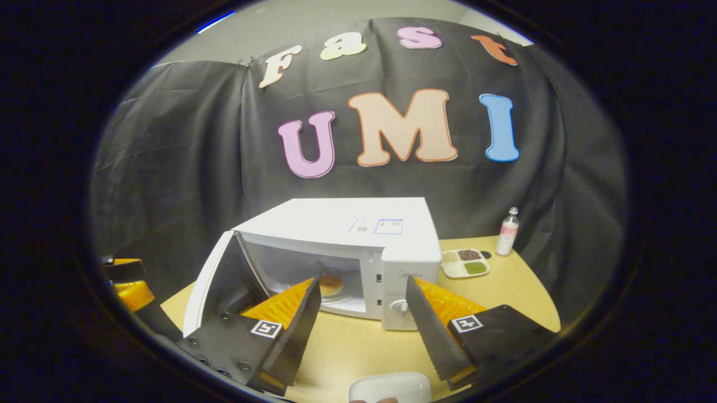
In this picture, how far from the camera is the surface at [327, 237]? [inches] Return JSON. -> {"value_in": 11.1}
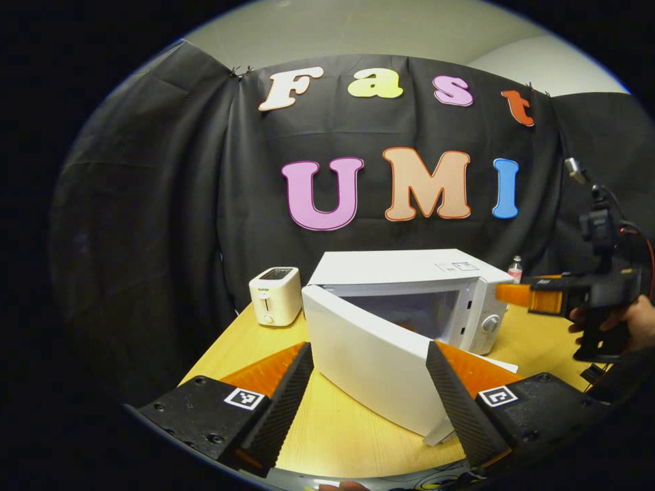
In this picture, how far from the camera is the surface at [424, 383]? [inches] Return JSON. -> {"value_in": 6.4}
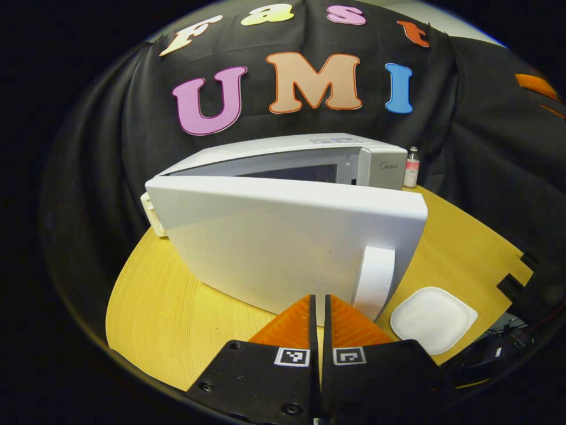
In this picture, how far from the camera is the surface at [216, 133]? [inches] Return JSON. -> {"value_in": 23.5}
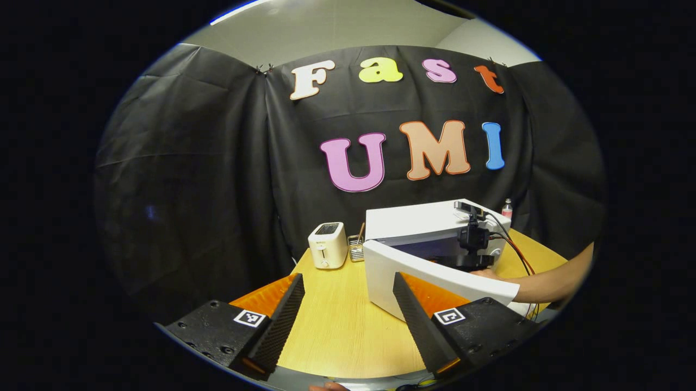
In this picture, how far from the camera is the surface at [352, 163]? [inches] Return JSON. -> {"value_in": 30.5}
